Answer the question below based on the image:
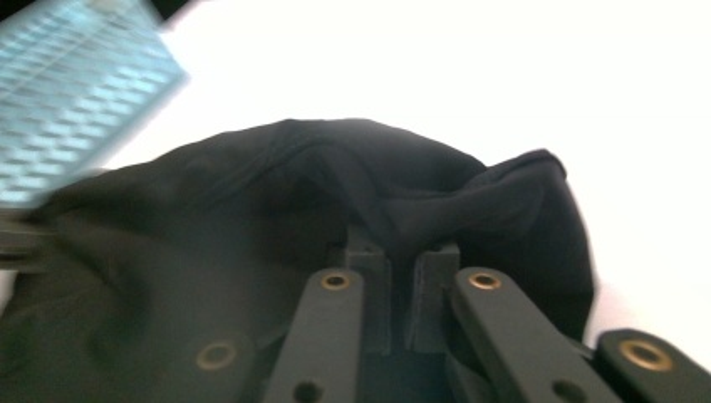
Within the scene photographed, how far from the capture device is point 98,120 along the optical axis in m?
0.31

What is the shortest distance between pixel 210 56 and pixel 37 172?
182mm

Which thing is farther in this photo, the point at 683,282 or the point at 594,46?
the point at 594,46

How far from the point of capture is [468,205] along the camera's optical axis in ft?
0.30

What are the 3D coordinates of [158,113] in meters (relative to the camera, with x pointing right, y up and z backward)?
(-0.180, 0.081, -0.333)

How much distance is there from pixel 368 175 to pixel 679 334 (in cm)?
11.4

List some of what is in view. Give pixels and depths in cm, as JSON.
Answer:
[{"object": "dark fabric", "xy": [277, 187], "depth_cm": 14.3}, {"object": "basket", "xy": [74, 109], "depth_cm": 29.5}]

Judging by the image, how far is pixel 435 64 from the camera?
24.2cm

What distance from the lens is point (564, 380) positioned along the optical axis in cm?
4.8

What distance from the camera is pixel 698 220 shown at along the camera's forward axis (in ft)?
0.44

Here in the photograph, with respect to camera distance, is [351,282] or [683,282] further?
[683,282]

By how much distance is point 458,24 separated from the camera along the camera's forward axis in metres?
0.26

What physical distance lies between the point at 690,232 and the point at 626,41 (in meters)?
0.12

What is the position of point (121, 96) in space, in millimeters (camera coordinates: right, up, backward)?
(-206, 92, -320)

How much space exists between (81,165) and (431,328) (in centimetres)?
34.5

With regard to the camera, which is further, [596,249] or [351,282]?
[596,249]

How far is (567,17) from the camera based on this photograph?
226 millimetres

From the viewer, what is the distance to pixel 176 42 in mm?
424
